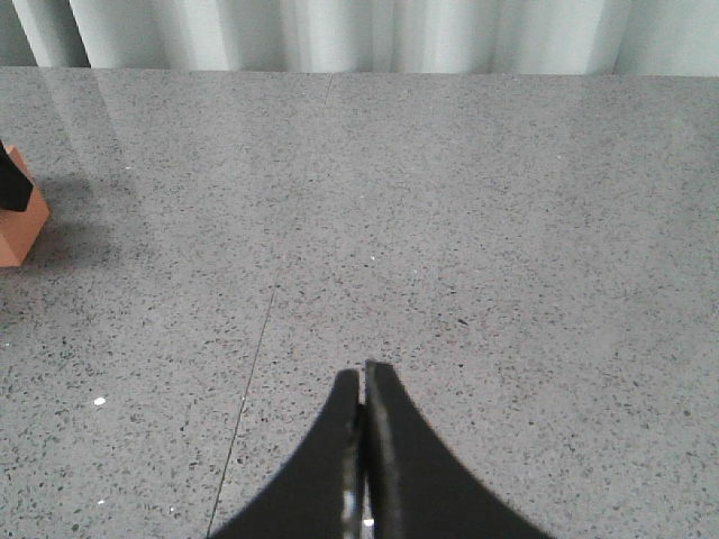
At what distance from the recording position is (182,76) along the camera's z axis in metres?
0.614

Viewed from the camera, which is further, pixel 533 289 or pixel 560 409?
pixel 533 289

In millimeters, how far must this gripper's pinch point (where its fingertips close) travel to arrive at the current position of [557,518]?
188

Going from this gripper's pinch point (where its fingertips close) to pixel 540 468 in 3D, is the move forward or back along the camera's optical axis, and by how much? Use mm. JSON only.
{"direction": "forward", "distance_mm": 157}

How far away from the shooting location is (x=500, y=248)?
1.296ft

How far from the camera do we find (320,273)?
37.8cm

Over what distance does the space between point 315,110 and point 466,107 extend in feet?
0.496

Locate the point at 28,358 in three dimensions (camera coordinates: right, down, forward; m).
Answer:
(-0.193, 0.060, 0.329)

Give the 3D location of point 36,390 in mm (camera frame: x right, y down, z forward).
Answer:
(-179, 75, 312)

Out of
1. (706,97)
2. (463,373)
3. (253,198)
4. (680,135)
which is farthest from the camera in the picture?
(706,97)

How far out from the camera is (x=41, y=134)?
52.5 cm

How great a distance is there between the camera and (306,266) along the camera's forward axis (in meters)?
0.384

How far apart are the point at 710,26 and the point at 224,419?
60.9 cm

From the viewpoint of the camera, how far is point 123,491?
26.9cm

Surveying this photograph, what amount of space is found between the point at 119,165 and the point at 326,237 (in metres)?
0.209

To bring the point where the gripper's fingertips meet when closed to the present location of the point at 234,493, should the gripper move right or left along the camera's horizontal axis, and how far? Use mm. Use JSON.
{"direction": "left", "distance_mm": 61}

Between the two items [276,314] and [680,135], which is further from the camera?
[680,135]

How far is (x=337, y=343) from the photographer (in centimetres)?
33.3

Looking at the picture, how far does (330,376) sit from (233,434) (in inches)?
2.40

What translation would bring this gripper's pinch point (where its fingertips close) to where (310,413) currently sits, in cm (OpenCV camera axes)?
(-2.7, 5.3, 18.2)

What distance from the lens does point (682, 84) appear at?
582mm

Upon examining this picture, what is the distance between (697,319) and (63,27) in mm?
680

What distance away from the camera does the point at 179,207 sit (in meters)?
0.437

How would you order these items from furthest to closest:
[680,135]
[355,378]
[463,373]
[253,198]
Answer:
1. [680,135]
2. [253,198]
3. [463,373]
4. [355,378]

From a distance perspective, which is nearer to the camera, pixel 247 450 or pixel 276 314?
pixel 247 450

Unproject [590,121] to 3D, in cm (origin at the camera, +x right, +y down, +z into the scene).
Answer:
(22.2, -12.8, 52.8)

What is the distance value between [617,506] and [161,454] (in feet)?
0.729
